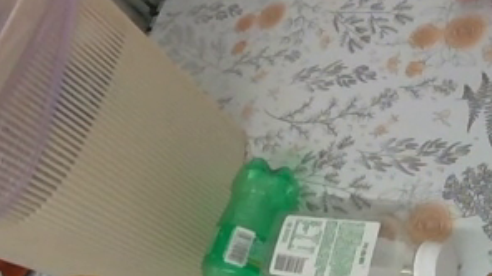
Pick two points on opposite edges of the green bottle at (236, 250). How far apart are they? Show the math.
Physical size ≈ 4.7 cm
Opposite edges: (214, 242), (265, 262)
Size in pixels = √((265 − 214)² + (262 − 242)²) = 55 px
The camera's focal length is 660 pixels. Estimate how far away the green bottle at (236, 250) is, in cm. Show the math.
Depth = focal length × physical size ÷ size in pixels = 660 × 4.7 ÷ 55 = 56.4 cm
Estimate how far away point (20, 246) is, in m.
0.520
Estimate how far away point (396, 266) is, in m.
0.501
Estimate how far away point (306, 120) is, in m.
0.672
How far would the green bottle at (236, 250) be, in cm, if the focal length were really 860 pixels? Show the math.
Depth = focal length × physical size ÷ size in pixels = 860 × 4.7 ÷ 55 = 73.5 cm
